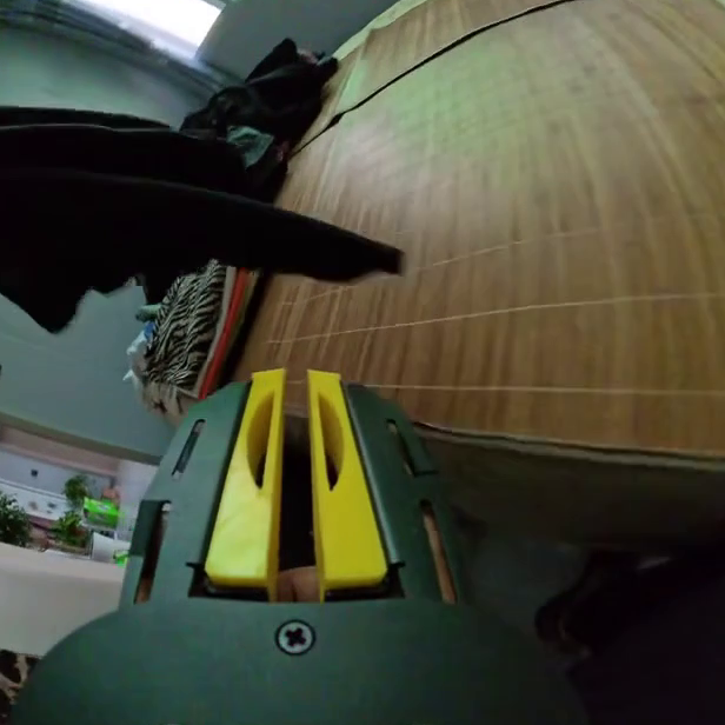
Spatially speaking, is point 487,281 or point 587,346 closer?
point 587,346

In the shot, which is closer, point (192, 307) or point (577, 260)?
point (577, 260)

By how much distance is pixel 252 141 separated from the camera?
102.1 cm

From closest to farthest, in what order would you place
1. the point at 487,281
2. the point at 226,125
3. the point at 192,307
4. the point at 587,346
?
1. the point at 587,346
2. the point at 487,281
3. the point at 192,307
4. the point at 226,125

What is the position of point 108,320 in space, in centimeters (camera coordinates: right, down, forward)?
(-177.9, -33.7, 188.1)

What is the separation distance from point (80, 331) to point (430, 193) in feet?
7.895

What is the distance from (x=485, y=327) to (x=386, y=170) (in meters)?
0.434

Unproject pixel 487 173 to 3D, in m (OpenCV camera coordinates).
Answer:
(0.184, -0.264, 0.415)

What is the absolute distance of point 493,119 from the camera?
44.5cm

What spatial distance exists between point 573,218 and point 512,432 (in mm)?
236

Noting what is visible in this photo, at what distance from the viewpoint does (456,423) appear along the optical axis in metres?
0.324

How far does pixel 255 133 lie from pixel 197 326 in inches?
33.15

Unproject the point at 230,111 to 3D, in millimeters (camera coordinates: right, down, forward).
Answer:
(-482, -1032, 1047)

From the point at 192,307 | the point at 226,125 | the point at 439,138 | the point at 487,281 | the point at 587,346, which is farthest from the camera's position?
the point at 226,125

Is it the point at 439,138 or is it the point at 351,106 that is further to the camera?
the point at 351,106

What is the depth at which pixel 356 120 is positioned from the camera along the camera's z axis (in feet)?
2.624

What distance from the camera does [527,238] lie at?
33.8 cm

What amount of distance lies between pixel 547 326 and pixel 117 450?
2623 millimetres

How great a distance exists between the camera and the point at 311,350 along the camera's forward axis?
552 mm

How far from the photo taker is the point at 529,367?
0.293m

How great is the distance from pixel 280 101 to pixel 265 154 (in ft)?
1.080

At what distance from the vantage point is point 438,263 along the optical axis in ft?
1.377

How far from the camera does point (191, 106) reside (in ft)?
7.395
